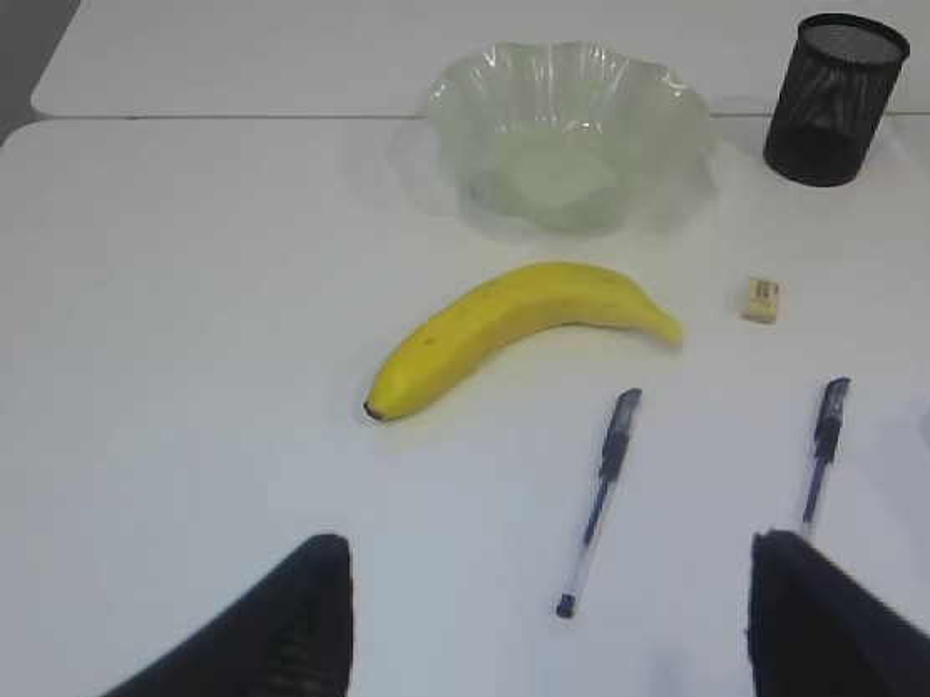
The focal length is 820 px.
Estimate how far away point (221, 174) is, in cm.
61.6
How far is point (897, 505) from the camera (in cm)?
45.5
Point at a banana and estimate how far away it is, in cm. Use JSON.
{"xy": [529, 300], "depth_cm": 50.0}
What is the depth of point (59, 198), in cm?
58.5
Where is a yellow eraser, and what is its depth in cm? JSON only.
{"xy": [763, 293], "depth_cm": 55.3}
